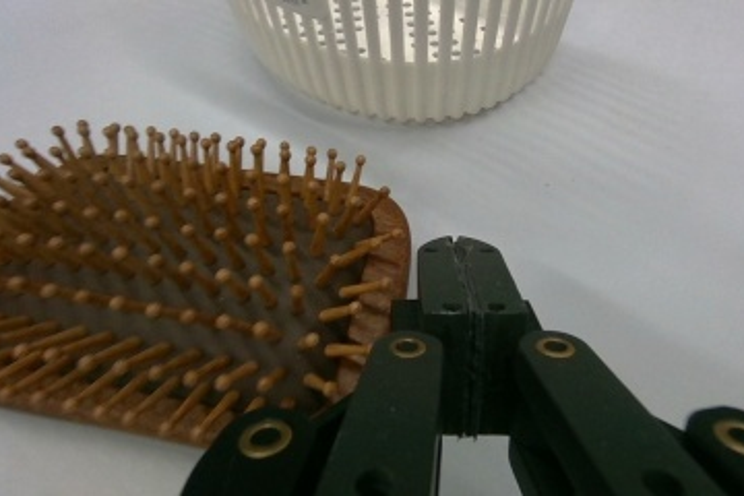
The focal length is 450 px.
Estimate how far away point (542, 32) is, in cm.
16.4
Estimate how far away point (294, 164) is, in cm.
16.8
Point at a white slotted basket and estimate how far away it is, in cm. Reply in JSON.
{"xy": [418, 60], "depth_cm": 14.9}
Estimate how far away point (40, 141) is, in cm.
17.5
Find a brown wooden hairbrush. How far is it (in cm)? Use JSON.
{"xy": [193, 275], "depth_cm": 10.3}
